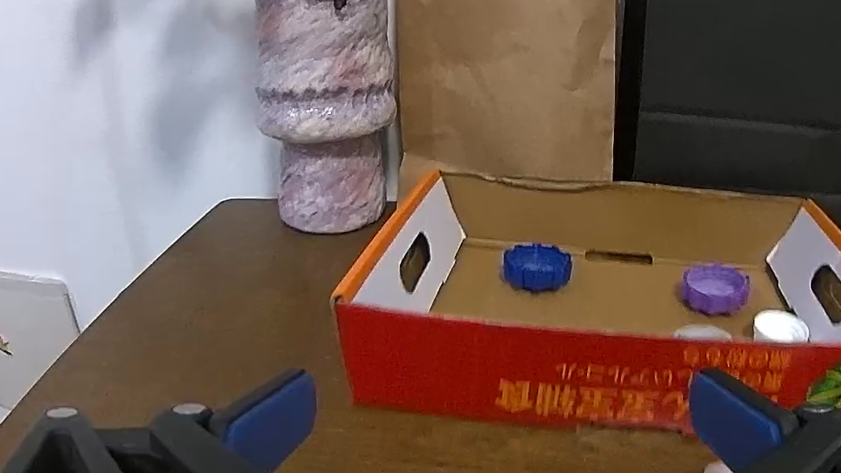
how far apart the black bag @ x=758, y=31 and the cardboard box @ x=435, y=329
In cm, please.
about 37.9 centimetres
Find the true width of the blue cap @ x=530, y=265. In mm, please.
about 54 millimetres
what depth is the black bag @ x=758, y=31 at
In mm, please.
about 459 millimetres
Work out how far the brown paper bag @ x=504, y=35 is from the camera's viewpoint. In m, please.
about 0.518 metres
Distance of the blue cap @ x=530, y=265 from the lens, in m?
about 0.453 metres
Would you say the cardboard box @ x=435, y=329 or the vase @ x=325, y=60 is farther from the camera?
the vase
